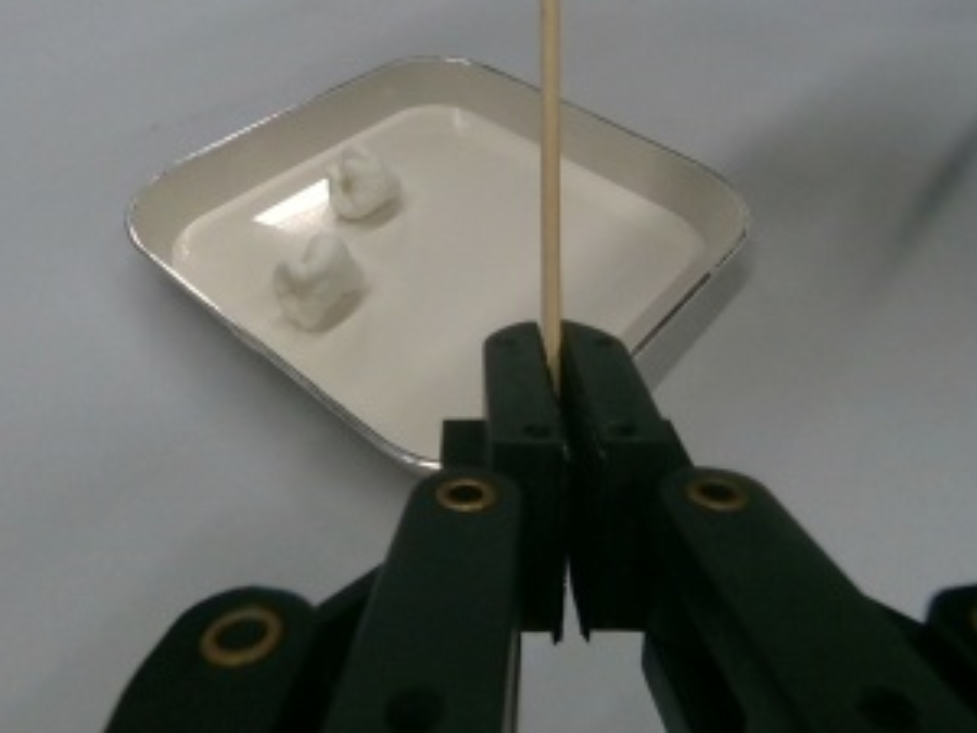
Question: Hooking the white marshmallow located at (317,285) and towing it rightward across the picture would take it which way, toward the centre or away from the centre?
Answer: toward the centre

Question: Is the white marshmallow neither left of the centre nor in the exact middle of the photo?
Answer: no

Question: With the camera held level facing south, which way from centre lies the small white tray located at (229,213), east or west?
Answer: east

